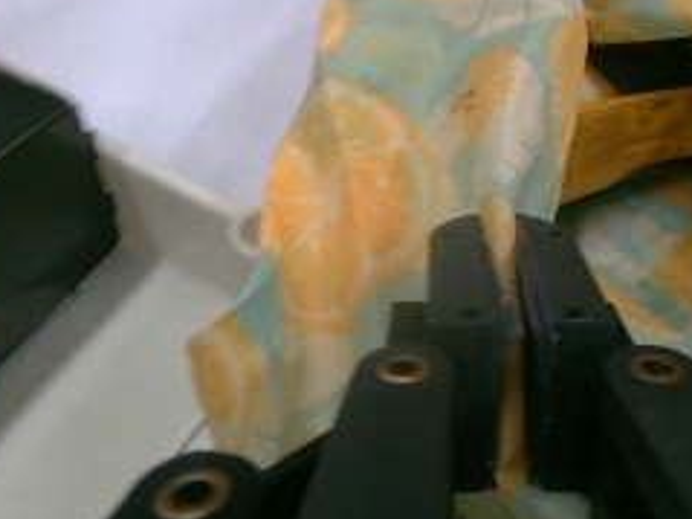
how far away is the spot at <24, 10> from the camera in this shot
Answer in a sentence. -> Seen from the camera, the spot at <24, 10> lies at a depth of 26.9 cm.
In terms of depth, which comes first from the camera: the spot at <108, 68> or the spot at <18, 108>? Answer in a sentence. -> For the spot at <108, 68> versus the spot at <18, 108>, closer to the camera is the spot at <18, 108>.
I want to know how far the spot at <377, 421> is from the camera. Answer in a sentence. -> From the look of it, the spot at <377, 421> is 6.4 cm from the camera.
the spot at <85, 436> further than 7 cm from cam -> Yep
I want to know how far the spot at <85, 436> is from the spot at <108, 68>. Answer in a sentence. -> A straight line from the spot at <85, 436> to the spot at <108, 68> would be 14.7 cm long.
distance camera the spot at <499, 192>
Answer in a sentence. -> Measured from the camera, the spot at <499, 192> is 10.2 cm away.
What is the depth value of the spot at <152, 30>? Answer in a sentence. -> From where the picture was taken, the spot at <152, 30> is about 26.8 cm away.
